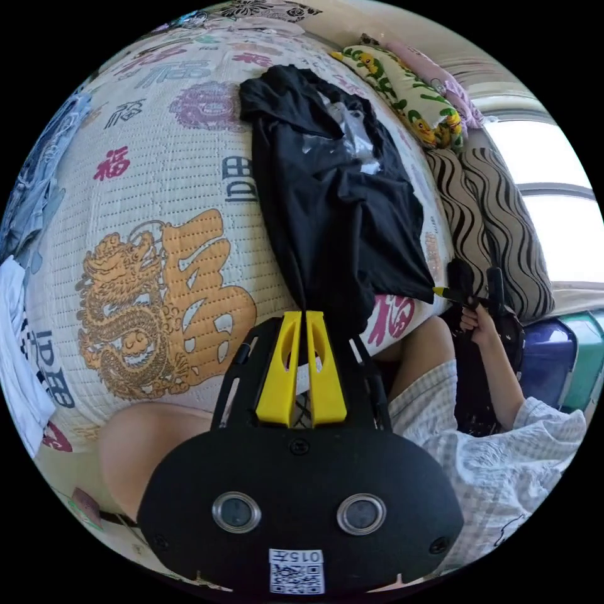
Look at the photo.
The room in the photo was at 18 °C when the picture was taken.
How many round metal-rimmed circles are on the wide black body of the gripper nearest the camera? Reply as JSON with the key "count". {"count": 2}
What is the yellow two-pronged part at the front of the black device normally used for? Gripping and picking things up
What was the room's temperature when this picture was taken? The room was at 18 °C when the picture was taken.
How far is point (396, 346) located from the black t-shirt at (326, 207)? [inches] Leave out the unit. 22.5
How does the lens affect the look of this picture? It is a circular fisheye view with curved distortion and black corners.
